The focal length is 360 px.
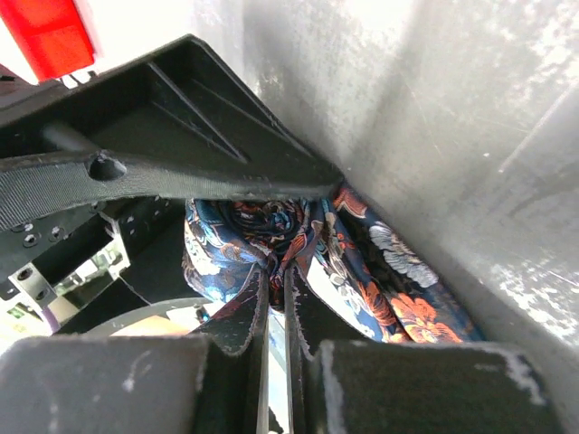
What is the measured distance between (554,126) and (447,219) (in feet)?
0.132

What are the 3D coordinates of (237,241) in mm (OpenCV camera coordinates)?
(-20, 8, 137)

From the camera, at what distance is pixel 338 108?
120mm

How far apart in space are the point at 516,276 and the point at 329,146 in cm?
7.5

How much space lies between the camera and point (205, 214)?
13.9 cm

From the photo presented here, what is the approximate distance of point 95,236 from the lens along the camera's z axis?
17.6 cm

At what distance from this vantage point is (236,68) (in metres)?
0.166

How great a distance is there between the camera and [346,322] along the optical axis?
0.085 metres

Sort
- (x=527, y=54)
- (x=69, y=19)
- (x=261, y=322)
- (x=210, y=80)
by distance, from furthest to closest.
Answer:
(x=69, y=19) > (x=210, y=80) > (x=261, y=322) > (x=527, y=54)

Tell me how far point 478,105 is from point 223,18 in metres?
0.120

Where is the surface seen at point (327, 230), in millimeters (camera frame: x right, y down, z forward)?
(15, 4, 144)

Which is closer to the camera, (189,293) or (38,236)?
(38,236)

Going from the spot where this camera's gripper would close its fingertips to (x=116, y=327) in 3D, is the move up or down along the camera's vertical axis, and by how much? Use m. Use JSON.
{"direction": "down", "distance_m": 0.034}

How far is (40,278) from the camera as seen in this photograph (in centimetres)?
15.7

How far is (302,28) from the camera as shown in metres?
0.115

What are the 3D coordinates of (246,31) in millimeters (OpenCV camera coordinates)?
(-17, -77, 143)

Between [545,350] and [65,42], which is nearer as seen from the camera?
[545,350]

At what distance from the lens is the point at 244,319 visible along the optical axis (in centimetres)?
8.6

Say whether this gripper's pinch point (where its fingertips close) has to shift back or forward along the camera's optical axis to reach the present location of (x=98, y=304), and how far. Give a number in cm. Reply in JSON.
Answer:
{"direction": "forward", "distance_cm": 2.7}

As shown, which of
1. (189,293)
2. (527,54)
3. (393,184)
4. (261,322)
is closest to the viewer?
(527,54)

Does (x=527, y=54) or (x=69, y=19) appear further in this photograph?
(x=69, y=19)

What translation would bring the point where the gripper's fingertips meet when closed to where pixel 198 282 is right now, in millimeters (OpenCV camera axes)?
(-35, 7, 3)

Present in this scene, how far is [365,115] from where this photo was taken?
112 mm

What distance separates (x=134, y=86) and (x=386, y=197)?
9.5 centimetres

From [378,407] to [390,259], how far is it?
99mm

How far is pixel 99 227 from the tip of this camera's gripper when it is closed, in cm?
9.6
